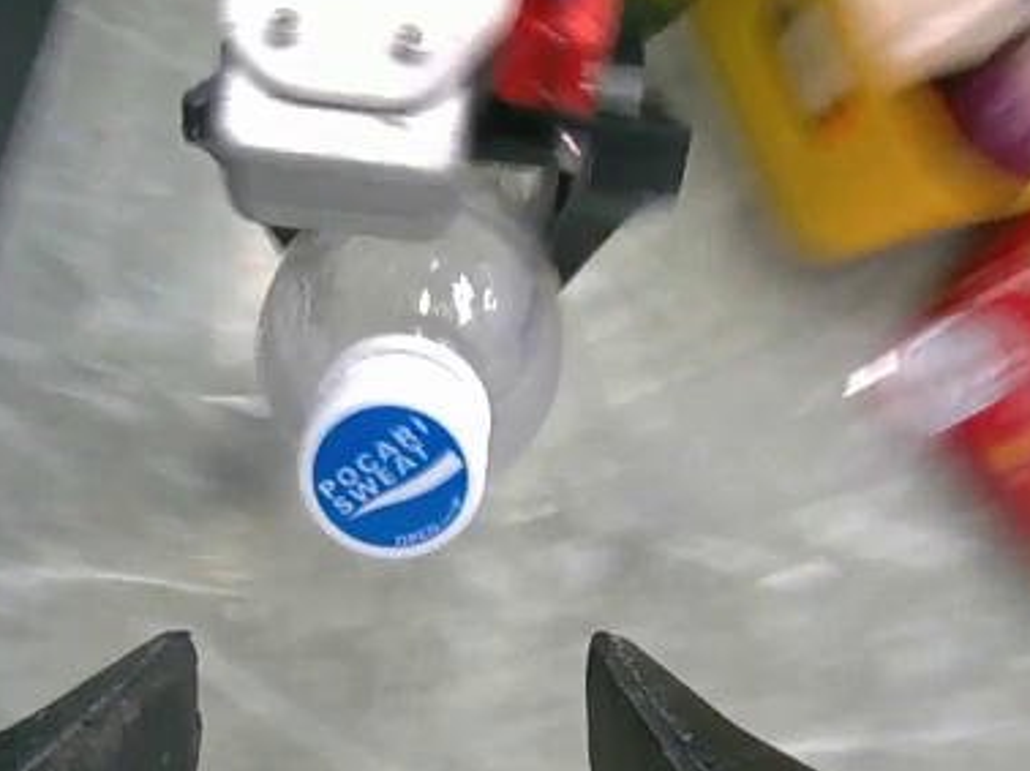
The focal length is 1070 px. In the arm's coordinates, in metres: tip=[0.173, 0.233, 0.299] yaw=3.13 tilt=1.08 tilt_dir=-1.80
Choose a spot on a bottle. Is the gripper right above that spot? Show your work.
Bottle: at (410, 358)
Spot straight below the gripper: (147, 687)
Offset right in the image ≈ 0.007 m
Offset up in the image ≈ 0.048 m
Image right, in the arm's axes = (cos(yaw), sin(yaw)) = (cos(3.13), sin(3.13)) = (-1.000, 0.012)
Image up, in the arm's axes = (-sin(yaw), cos(yaw)) = (-0.012, -1.000)
Move = offset right × image right + offset up × image up = 0.007 × (-1.000, 0.012) + 0.048 × (-0.012, -1.000) = (-0.008, -0.048) m
New position = tip + move = (0.173, 0.233) + (-0.008, -0.048) = (0.165, 0.185) m
Length of the move = √((-0.008)² + (-0.048)²) = 0.049 m
Lined up (within 0.02 m)? 0.049 ≥ 0.02, so no
